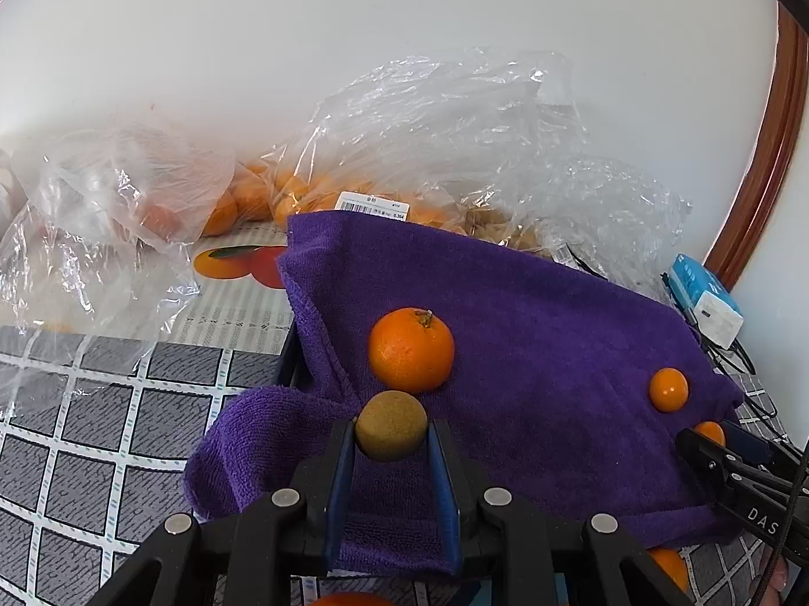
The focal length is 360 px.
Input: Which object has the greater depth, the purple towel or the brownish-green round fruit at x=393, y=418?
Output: the purple towel
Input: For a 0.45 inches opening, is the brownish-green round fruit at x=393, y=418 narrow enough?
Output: no
